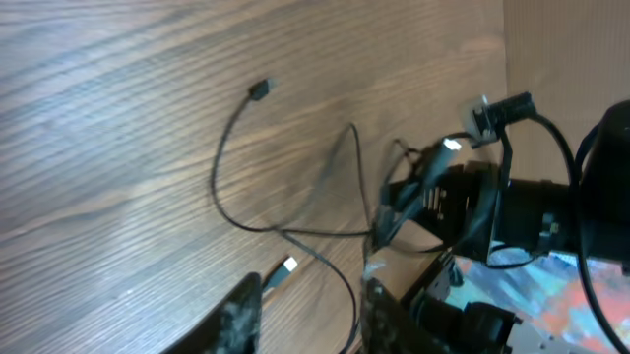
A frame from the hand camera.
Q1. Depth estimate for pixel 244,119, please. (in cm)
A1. 32.1

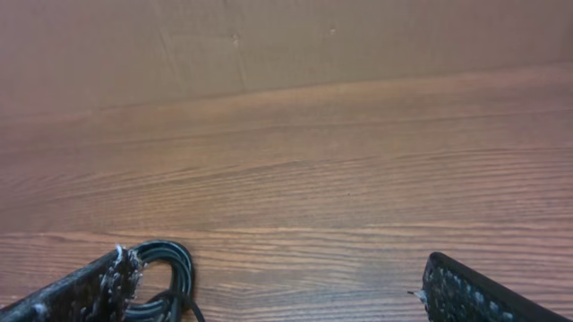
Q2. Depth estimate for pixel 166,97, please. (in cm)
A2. 66.7

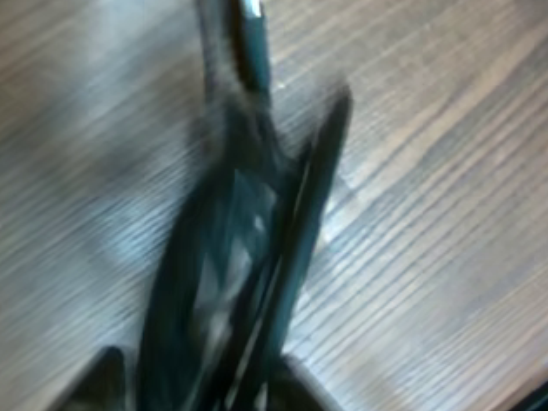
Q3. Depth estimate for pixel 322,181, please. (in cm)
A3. 23.0

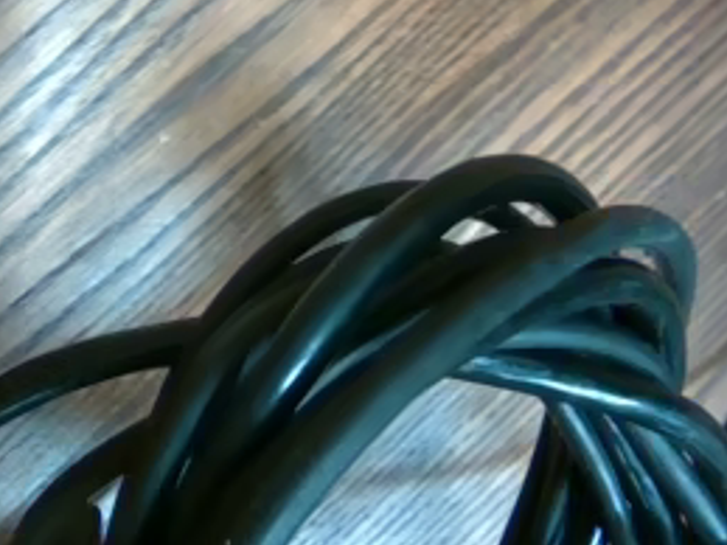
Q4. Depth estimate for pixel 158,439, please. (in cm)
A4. 8.2

